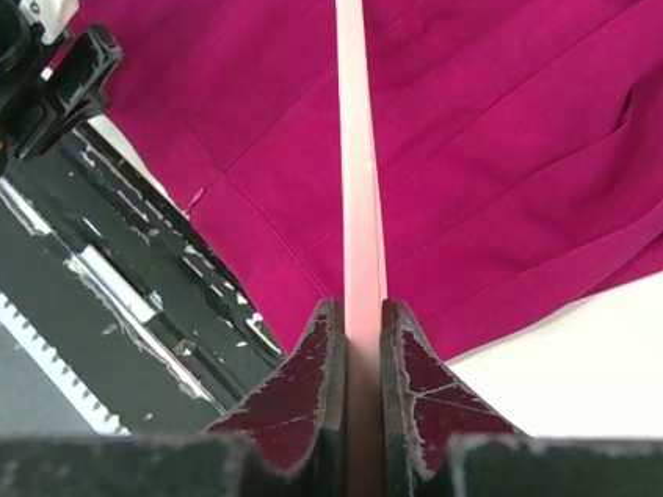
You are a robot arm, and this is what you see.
(1) The surface at (27, 137) to the surface at (389, 406), how far?
Solution: 35.6 cm
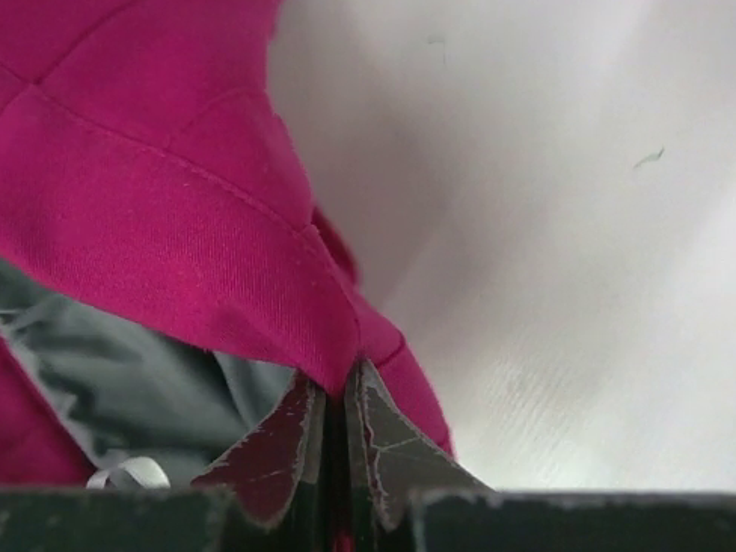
(2) The surface at (664, 398) to the surface at (352, 127), how far?
Solution: 23.1 cm
